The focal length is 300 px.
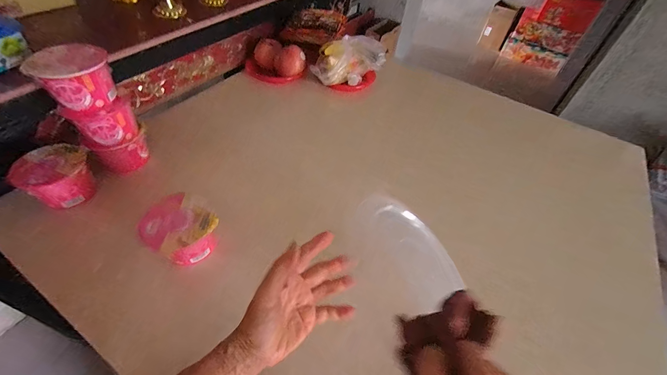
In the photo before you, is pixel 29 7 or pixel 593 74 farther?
pixel 593 74

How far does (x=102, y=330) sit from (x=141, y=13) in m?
0.741

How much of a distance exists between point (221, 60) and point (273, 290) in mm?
692

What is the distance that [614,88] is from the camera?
68.87 inches

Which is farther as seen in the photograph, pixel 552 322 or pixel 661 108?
pixel 661 108

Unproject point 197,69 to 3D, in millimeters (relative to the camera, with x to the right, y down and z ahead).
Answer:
(-330, -288, 739)

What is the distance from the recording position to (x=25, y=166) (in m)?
0.475

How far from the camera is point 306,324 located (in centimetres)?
33.0

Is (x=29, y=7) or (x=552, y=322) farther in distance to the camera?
(x=29, y=7)

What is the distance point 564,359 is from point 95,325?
0.893m

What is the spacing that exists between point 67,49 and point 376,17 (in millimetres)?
2270

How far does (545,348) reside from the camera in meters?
0.433

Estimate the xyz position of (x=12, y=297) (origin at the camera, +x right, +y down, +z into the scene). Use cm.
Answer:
(-63.8, 21.9, 60.4)

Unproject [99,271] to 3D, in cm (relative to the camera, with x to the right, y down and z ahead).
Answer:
(-52.2, 18.7, 67.6)

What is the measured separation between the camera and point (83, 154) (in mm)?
489

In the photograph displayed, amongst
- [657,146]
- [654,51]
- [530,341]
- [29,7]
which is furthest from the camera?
[657,146]

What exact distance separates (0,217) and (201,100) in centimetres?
44.5

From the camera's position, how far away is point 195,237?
0.421 m

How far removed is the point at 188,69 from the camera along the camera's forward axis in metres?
0.720

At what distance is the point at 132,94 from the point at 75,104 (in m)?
0.203

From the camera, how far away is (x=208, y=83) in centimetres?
78.5

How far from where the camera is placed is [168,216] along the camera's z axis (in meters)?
0.442

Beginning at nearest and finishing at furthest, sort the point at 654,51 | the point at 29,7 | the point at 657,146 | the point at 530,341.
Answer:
the point at 530,341
the point at 29,7
the point at 654,51
the point at 657,146
